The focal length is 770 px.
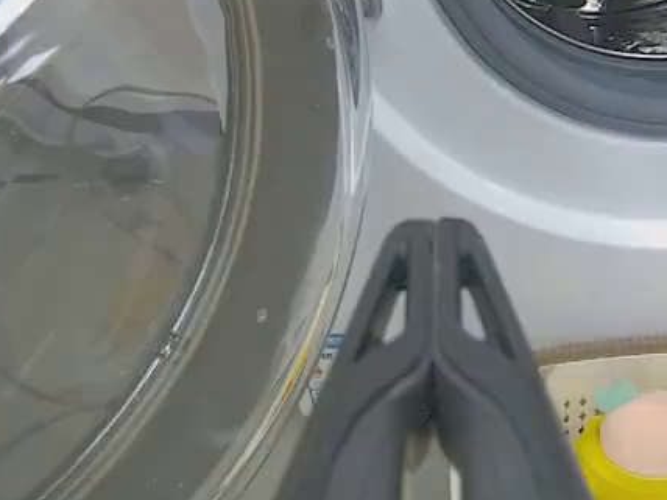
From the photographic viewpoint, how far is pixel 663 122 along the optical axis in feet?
1.53

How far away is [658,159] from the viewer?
1.586 ft

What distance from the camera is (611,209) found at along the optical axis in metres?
0.52

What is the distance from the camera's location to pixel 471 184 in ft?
1.70

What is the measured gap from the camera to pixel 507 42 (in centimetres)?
45.2

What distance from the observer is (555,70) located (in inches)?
18.04

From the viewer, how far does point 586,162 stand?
497mm

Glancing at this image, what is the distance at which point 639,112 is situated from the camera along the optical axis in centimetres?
46.5

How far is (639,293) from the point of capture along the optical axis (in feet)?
1.77
